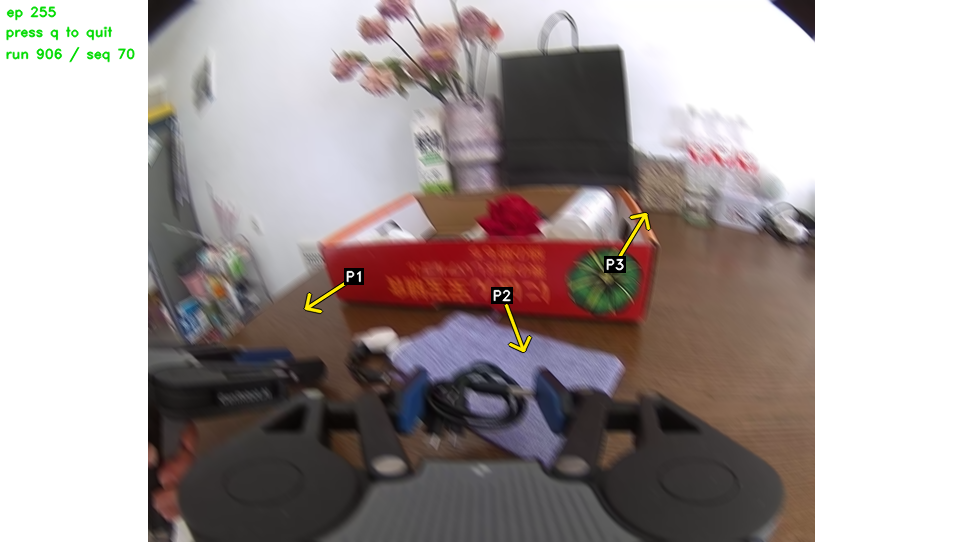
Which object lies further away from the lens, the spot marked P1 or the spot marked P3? The spot marked P3
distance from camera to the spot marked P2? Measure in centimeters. About 23.4 centimetres
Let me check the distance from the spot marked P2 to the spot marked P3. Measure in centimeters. About 44.2 centimetres
